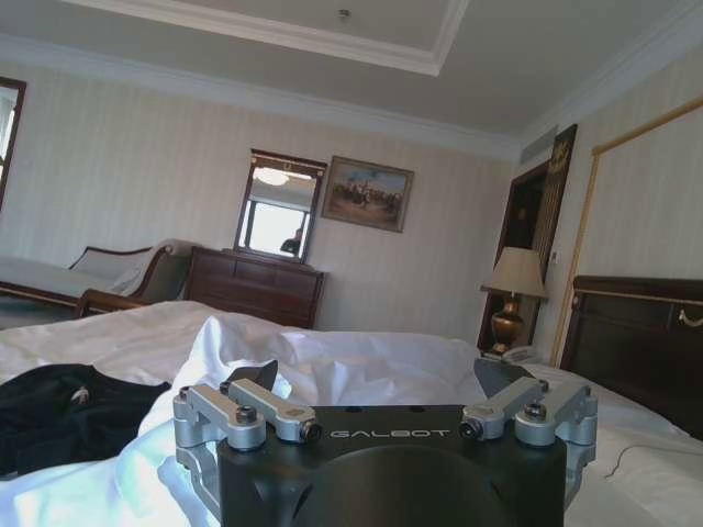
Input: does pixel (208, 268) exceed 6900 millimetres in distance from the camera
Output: nope
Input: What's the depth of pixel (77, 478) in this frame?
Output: It's 58.1 centimetres away.
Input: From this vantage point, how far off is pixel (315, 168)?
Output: Pixel (315, 168) sits about 395.8 centimetres away.
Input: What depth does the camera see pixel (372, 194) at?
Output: It's 400.7 centimetres away.
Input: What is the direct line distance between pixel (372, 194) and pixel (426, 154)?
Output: 62.5 centimetres or so.
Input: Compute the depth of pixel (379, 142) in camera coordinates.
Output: Roughly 400.6 centimetres.
